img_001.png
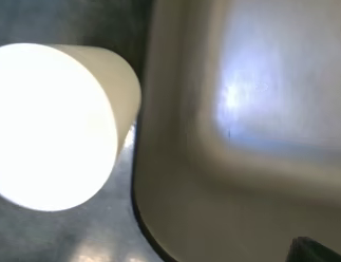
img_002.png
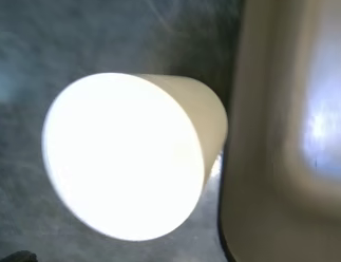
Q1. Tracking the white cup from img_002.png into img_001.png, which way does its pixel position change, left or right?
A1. left

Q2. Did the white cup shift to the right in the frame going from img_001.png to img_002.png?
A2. yes

